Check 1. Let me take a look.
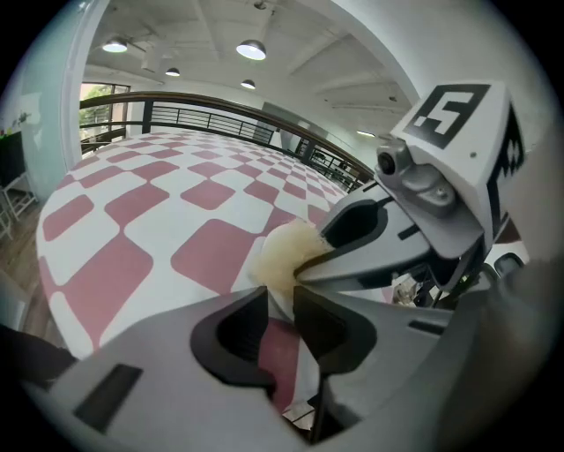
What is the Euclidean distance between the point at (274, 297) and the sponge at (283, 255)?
1.5 inches
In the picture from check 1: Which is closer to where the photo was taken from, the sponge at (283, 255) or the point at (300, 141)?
the sponge at (283, 255)
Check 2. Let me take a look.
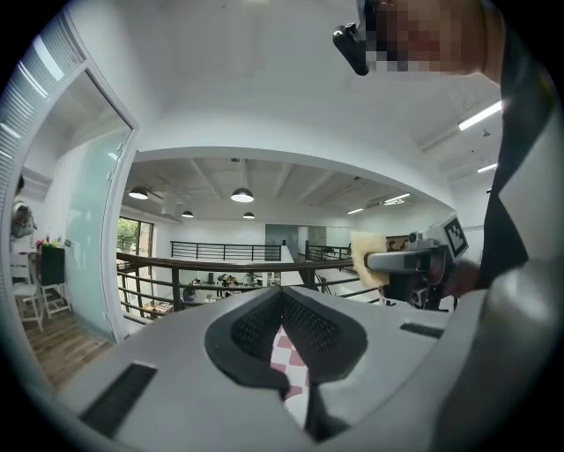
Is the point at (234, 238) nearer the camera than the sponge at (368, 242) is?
nope
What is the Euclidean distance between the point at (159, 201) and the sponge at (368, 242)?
209.7 inches
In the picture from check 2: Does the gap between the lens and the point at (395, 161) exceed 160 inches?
nope
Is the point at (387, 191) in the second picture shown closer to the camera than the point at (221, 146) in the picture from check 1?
nope
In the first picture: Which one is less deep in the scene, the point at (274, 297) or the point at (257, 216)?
the point at (274, 297)
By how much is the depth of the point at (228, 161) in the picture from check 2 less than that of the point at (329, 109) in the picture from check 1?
38.6 inches
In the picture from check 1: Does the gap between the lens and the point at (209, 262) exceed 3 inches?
yep
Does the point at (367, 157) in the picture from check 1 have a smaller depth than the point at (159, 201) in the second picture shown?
nope
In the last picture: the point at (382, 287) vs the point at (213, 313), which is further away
the point at (382, 287)
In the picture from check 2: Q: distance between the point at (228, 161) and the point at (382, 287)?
174.1 inches
